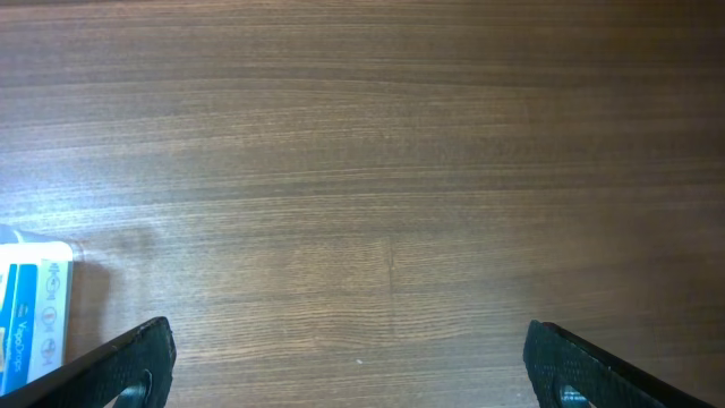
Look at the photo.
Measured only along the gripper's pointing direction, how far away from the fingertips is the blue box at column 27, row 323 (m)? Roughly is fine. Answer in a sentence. Depth-wise, along the approach, the blue box at column 27, row 323 lies in front of the fingers by 0.15 m.
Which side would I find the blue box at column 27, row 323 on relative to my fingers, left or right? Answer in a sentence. To reach the blue box at column 27, row 323, the hand has to go left.
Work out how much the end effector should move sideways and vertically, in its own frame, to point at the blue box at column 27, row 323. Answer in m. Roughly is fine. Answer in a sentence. To center the blue box at column 27, row 323 on the tool axis, the gripper moves 0.27 m to the left and 0.14 m down.
